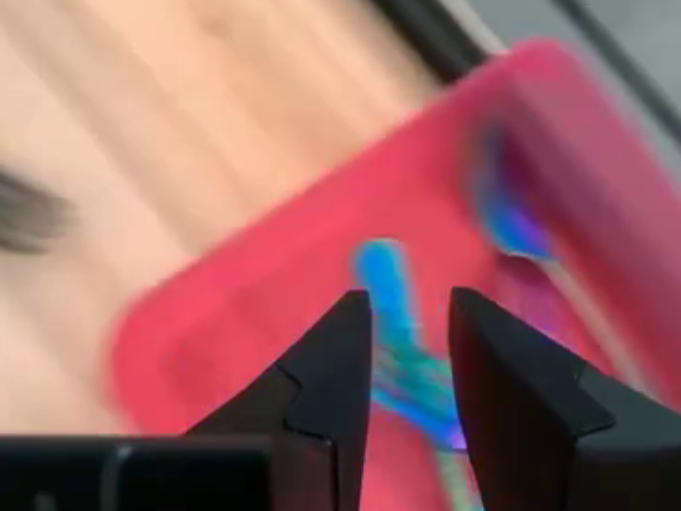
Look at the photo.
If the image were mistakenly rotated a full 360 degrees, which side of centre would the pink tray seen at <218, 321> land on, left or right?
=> left
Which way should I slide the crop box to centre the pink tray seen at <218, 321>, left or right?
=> left
